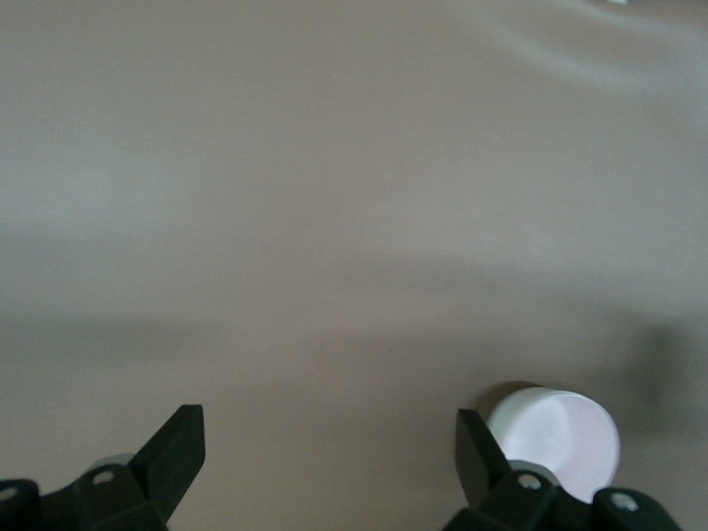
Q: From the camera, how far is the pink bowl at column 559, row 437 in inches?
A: Looks like 16.7 inches.
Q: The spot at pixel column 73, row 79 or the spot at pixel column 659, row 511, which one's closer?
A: The spot at pixel column 659, row 511 is the nearer one.
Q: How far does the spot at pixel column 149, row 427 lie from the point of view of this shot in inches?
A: The spot at pixel column 149, row 427 sits about 15.1 inches away.
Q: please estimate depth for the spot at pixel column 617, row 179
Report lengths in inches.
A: It's roughly 17.3 inches from the lens.
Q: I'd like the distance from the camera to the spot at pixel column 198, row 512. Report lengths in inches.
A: 15.6 inches, roughly.
